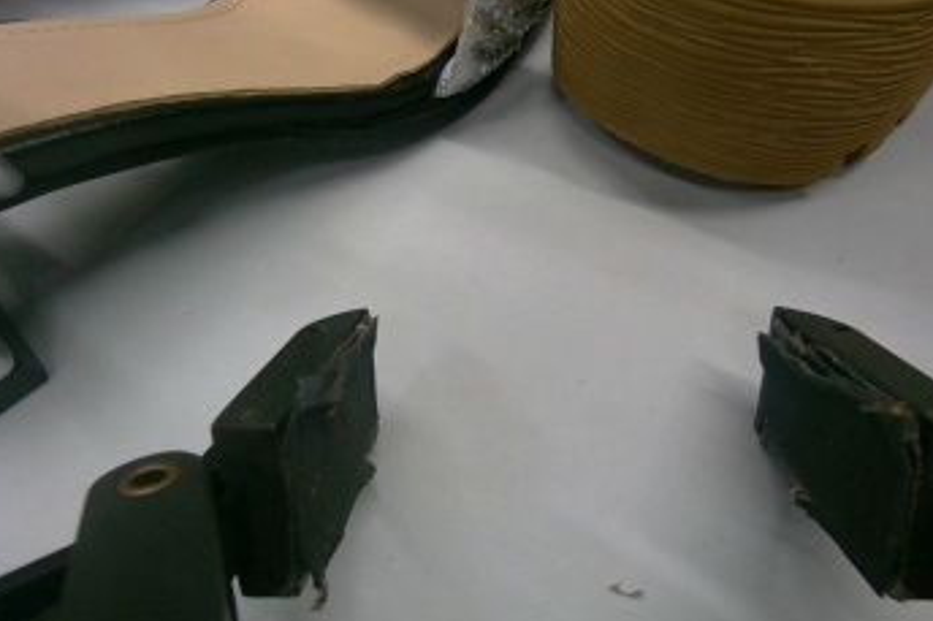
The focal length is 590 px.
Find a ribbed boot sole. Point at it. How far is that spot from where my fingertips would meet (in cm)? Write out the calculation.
Where the fingertips would meet: at (563, 348), depth ~ 11.2 cm
Ribbed boot sole: at (758, 77), depth ~ 10.9 cm
Forward = object depth - fingertip depth = 10.9 - 11.2 = -0.3 cm
Right of the fingertips ~ 3.6 cm
Down from the fingertips ~ -5.0 cm
Straight-line distance = sqrt(forward**2 + right**2 + down**2) = sqrt((-0.3)**2 + 3.6**2 + (-5.0)**2) = 6.2 cm
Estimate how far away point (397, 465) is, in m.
0.10
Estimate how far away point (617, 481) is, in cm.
10.0
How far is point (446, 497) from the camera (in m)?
0.10
